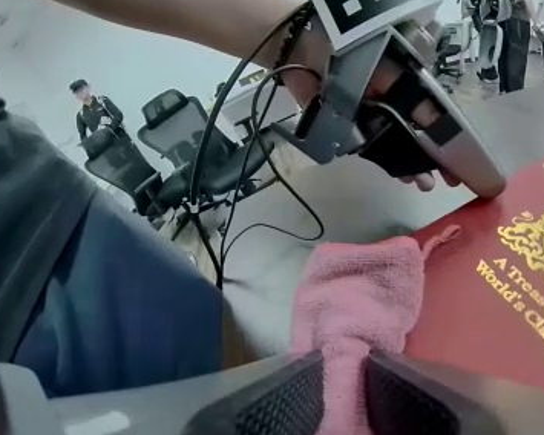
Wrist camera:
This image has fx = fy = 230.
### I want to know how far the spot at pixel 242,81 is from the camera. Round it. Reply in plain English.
Looking through the camera, the spot at pixel 242,81 is about 2.52 metres away.

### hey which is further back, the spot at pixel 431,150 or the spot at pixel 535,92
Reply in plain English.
Comparing how far the spot at pixel 431,150 and the spot at pixel 535,92 are from the camera, the farther is the spot at pixel 535,92.

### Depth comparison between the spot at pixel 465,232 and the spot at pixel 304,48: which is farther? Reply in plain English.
Depth comparison of the spot at pixel 465,232 and the spot at pixel 304,48: the farther is the spot at pixel 304,48.

